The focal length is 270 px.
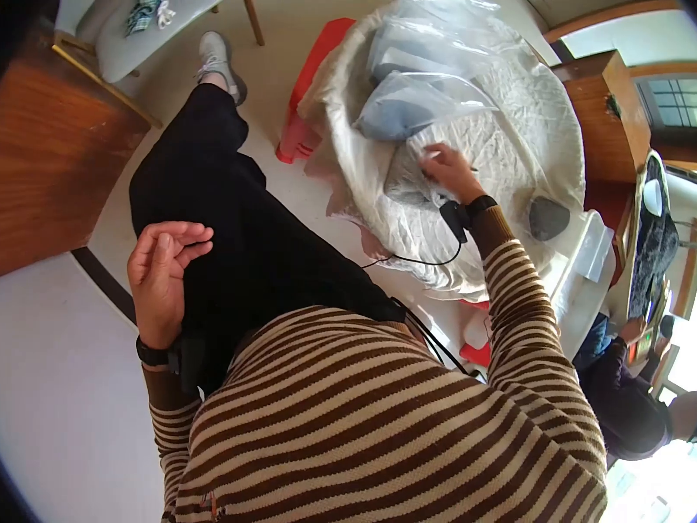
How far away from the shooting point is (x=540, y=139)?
55.6 cm

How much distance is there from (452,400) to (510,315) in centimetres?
21.9

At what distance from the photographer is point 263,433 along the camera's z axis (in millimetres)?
167

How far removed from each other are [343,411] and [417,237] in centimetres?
41.0

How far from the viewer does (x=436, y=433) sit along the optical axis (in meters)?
0.141

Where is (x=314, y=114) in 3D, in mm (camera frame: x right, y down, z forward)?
(-70, -290, 471)

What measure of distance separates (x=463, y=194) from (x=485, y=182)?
206 mm

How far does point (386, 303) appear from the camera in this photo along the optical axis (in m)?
0.416

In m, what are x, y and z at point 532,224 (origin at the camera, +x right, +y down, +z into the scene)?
(0.478, -0.101, 0.573)

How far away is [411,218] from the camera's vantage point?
0.528 meters

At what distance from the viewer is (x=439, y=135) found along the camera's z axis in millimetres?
506

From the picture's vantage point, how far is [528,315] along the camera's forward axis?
28.7cm

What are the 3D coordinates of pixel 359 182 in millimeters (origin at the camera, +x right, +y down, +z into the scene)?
(18, -132, 437)

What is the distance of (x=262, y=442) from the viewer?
6.32 inches

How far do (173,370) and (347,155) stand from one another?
0.403 m

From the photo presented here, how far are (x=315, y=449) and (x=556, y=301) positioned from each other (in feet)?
2.508

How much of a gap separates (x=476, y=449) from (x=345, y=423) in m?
0.092

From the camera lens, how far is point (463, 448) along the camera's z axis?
127 millimetres
